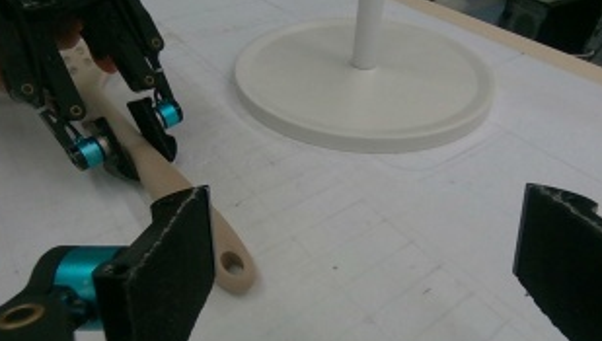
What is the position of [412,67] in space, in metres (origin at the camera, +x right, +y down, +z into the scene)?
(0.091, -0.084, 0.348)

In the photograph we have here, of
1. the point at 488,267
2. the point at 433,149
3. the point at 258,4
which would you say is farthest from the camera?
the point at 258,4

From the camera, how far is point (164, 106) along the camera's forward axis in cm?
25.8

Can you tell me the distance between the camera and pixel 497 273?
19.9cm

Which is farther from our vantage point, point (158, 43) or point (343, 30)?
point (343, 30)

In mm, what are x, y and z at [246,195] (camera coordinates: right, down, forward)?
(-31, 15, 245)

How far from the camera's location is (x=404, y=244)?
215 mm

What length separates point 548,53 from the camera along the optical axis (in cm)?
39.9

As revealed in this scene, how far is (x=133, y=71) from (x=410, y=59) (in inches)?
8.77

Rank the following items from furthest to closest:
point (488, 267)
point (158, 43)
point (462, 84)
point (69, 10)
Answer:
point (462, 84), point (158, 43), point (69, 10), point (488, 267)

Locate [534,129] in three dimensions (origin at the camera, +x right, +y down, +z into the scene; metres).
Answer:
(0.168, -0.029, 0.297)

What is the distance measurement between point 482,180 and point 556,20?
154.1 cm

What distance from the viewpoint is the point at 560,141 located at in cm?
28.6

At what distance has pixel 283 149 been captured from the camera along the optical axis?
28.0 centimetres

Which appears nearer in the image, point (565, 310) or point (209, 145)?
point (565, 310)

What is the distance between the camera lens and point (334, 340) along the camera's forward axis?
0.571 ft

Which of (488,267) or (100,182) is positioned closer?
(488,267)

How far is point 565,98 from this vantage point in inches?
13.13

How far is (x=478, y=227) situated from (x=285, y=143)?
0.13 m

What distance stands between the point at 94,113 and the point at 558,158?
0.31 meters

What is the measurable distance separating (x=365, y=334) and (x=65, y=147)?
0.18 m

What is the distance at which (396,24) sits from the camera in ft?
1.38

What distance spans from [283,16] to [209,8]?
8.5 centimetres
